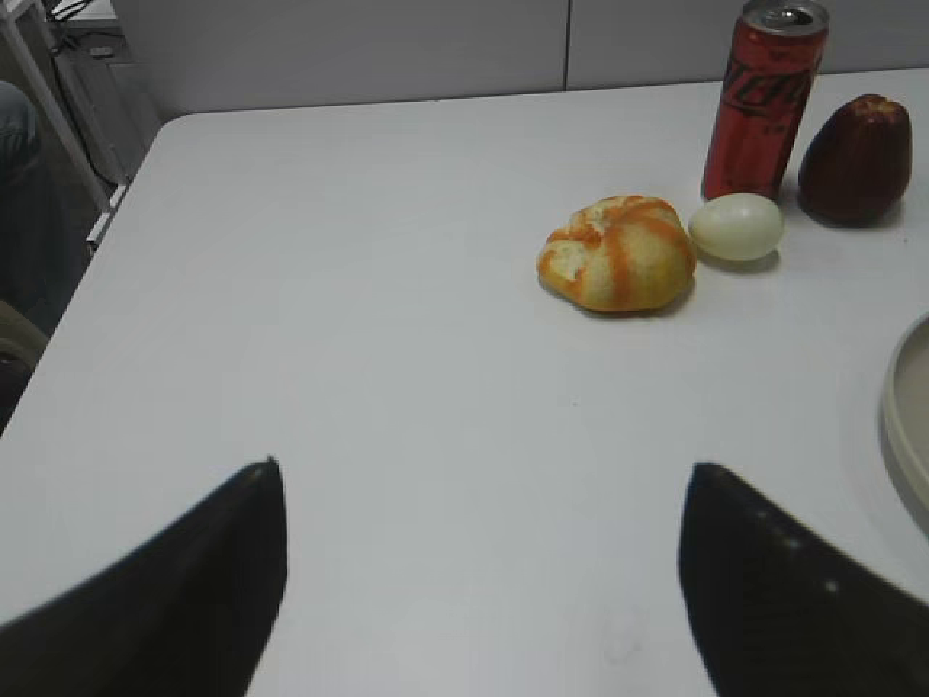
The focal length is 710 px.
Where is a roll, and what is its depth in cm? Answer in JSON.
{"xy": [617, 253], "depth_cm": 46.0}
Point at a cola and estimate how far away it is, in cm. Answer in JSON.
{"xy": [765, 98], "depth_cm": 47.9}
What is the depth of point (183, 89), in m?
0.68
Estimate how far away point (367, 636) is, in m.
0.34
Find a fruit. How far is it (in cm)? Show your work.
Pixel: (855, 161)
Opposite edges: (855, 99), (855, 227)
Size in pixels = 227 − 99 = 128 px
Physical size ≈ 9.4 cm
Depth = focal length × physical size ÷ size in pixels = 710 × 9.4 ÷ 128 = 52.1 cm
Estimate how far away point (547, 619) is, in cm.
34.3
